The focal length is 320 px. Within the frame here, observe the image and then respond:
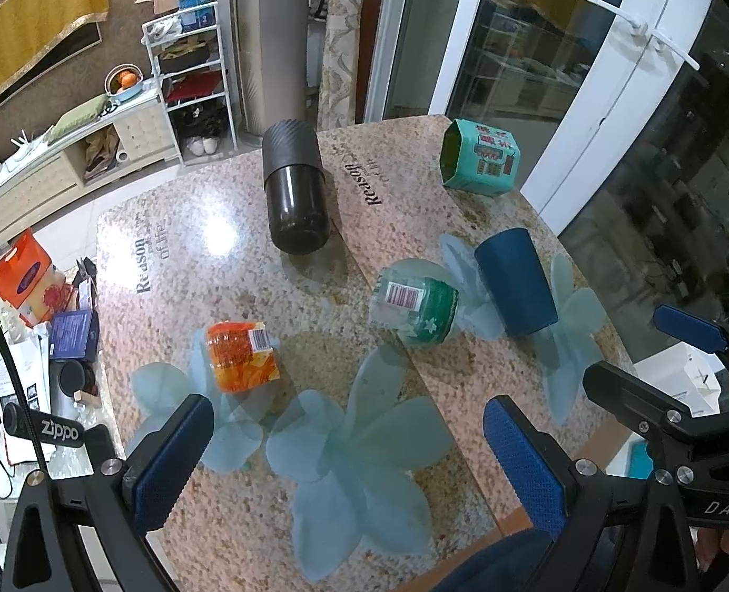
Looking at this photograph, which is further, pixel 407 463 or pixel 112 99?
pixel 112 99

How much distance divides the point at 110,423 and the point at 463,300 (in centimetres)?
70.9

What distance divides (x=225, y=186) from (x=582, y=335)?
54.0cm

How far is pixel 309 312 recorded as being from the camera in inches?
13.32

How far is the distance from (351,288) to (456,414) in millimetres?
178

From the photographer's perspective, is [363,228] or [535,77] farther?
[535,77]

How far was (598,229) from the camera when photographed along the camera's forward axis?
4.479 feet

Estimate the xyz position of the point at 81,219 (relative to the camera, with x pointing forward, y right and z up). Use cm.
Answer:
(118.3, -148.8, 42.2)

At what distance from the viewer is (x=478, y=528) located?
25.3 centimetres

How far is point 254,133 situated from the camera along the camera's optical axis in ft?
5.033

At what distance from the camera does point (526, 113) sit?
2.035 meters

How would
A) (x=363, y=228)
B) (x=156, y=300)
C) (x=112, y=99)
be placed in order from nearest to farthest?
(x=156, y=300), (x=363, y=228), (x=112, y=99)

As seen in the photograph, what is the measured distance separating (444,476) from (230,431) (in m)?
0.215

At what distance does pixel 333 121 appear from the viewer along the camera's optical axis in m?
1.472

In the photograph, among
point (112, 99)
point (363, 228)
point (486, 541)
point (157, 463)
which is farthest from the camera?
point (112, 99)

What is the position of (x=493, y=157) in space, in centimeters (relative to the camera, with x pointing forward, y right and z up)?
(38.1, 17.4, 18.6)

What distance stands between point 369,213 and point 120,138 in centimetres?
157.0

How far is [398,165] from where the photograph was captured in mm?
464

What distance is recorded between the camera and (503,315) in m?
0.351

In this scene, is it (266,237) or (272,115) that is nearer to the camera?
(266,237)

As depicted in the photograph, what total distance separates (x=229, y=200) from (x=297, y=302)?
0.182m

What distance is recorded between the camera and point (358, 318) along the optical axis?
34.2 cm

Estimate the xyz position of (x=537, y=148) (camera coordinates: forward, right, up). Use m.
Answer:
(1.913, 1.248, 1.064)
